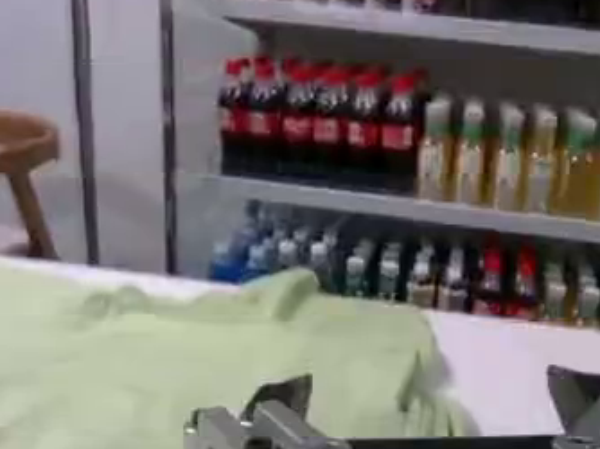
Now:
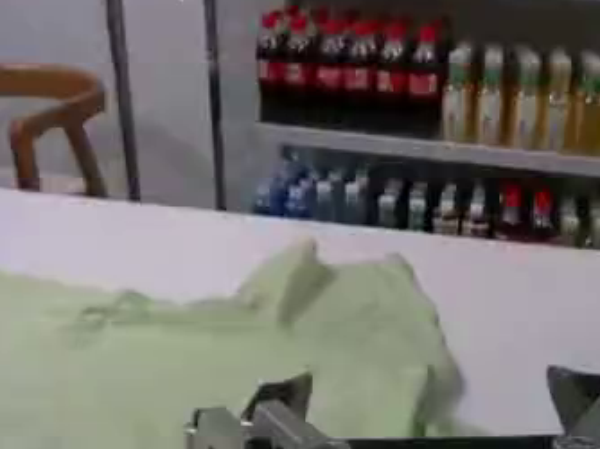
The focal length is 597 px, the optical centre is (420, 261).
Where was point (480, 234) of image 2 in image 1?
[459, 303]
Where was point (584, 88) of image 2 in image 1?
[570, 146]
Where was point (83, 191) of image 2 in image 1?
[25, 247]
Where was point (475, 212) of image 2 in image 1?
[452, 277]
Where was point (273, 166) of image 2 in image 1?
[235, 222]
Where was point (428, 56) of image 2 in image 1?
[403, 109]
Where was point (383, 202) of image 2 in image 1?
[352, 263]
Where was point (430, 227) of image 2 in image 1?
[403, 292]
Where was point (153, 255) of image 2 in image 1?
[11, 333]
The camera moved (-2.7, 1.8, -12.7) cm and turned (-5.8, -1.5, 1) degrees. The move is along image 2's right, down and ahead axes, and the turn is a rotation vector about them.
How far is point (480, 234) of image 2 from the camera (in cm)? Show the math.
In image 1: (459, 303)
Lens distortion: small
Corrected for the turn = (459, 303) rotated by (5.8, 1.5, -1) degrees = (475, 242)
Disparity in y = 242 - 234 = 8 px, too small to triangulate
Depth by eye ≈ 139.3 cm
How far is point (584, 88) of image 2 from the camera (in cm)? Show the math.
In image 1: (570, 146)
Lens distortion: small
Corrected for the turn = (570, 146) rotated by (5.8, 1.5, -1) degrees = (588, 78)
Disparity in y = 78 - 88 = -10 px
Pixels from centre = 78 - 261 = -183 px
Depth = (focal length × move down - pixels from centre × move ahead) / disparity = (597 × 1.8 - (-183) × (-12.7)) / (-10) = (1074.6 - 2324.1) / (-10) = -1249.5 / (-10) = 125.0 cm
